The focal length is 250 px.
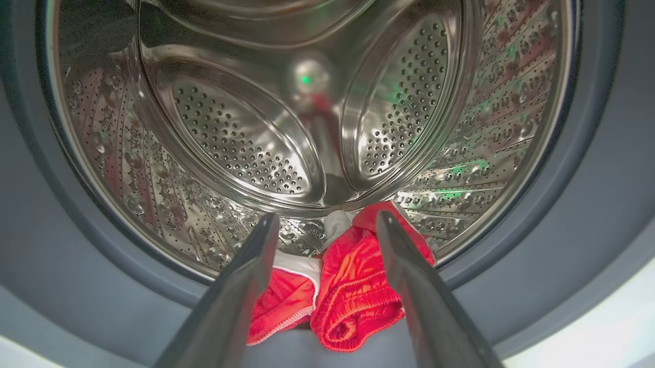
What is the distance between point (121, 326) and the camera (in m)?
0.14

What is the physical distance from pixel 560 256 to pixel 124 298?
26.4 centimetres

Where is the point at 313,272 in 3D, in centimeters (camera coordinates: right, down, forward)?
(-1.2, 8.2, 21.5)

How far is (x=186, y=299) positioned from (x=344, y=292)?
122 millimetres

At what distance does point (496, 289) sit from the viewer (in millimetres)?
166

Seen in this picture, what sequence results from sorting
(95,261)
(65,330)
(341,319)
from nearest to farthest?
(65,330) → (95,261) → (341,319)

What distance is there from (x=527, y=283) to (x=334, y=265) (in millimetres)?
137

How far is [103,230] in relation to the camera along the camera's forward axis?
0.16m

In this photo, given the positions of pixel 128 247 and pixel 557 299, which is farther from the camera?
pixel 128 247

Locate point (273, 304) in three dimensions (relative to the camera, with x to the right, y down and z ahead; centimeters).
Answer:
(-4.4, 10.1, 19.6)

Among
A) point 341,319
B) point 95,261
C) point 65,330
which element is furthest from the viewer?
point 341,319

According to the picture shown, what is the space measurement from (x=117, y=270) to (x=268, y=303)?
0.11 metres

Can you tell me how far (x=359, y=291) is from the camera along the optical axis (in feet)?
0.62

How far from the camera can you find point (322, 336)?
18.1 centimetres

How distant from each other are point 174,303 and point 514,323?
231 mm

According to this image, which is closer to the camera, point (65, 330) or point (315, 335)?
point (65, 330)

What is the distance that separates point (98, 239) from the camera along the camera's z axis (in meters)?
0.15

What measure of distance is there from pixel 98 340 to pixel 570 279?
25.7 centimetres

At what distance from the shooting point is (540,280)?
0.473ft

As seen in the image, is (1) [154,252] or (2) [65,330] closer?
(2) [65,330]

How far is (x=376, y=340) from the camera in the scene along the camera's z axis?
19.7 centimetres

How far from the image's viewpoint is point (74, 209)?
0.455 ft

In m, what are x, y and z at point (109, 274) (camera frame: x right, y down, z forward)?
(-0.137, 0.060, 0.149)
